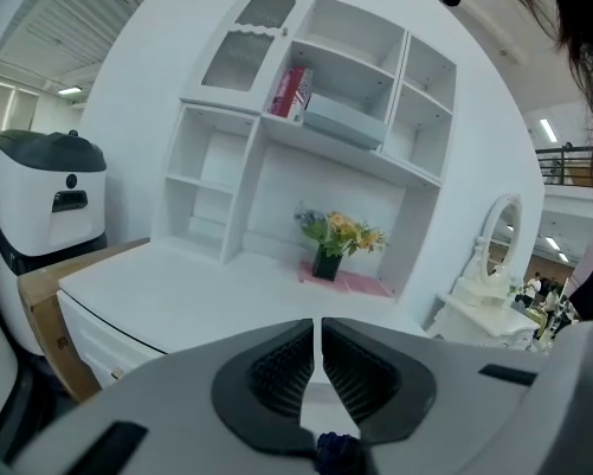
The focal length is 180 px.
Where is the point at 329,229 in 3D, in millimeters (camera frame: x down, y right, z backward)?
(-27, 108, -575)

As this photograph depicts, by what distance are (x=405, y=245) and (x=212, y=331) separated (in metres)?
0.76

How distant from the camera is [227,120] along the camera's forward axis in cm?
54.1

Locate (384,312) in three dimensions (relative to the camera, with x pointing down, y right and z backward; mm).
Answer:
(264, 302, -555)

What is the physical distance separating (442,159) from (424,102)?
9.54 inches

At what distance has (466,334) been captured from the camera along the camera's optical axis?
0.66m

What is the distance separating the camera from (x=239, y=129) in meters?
0.63

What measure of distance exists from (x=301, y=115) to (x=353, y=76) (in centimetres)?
28.1

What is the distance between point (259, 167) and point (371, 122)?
453 mm

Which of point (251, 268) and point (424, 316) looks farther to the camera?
point (424, 316)

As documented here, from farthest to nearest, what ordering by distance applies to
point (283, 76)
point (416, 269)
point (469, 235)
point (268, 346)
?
1. point (469, 235)
2. point (416, 269)
3. point (283, 76)
4. point (268, 346)

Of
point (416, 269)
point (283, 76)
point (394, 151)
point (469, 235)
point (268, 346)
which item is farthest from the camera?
point (469, 235)

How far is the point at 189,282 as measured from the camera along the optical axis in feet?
1.42

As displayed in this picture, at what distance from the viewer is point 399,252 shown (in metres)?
0.72

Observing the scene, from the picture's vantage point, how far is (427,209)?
60.2cm

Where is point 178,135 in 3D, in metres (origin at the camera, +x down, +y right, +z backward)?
(-0.337, -0.402, -0.498)

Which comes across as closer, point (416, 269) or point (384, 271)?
point (416, 269)

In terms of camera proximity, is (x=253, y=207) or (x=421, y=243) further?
(x=253, y=207)

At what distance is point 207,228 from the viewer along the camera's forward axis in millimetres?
777

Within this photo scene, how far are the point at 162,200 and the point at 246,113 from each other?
0.41m

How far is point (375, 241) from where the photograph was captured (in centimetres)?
57.2

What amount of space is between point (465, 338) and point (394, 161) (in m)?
1.02

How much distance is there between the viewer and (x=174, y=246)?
58.1 cm
